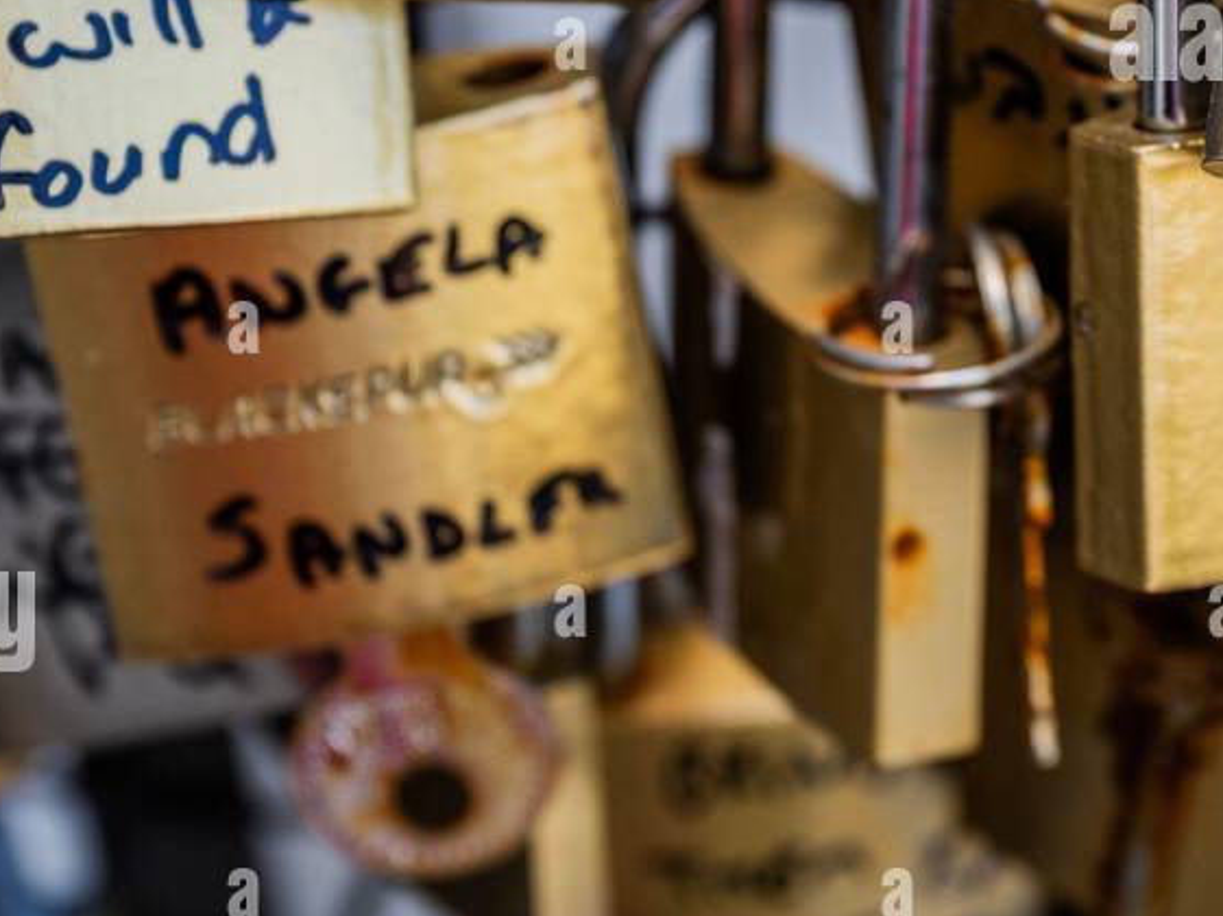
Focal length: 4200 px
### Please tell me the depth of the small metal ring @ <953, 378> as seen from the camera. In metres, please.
0.324

